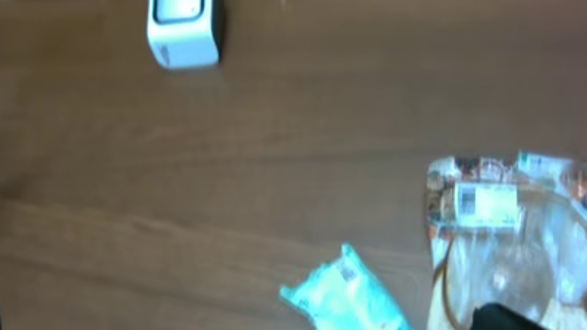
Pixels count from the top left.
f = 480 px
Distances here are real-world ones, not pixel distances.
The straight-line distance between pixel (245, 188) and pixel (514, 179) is 26.2 centimetres.
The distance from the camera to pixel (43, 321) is 50.0 centimetres.
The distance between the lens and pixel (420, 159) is 50.7 centimetres.
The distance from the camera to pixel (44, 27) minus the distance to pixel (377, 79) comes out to 18.1 centimetres.
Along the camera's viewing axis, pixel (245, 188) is 52.9 centimetres out.
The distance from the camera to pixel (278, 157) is 54.0 centimetres.
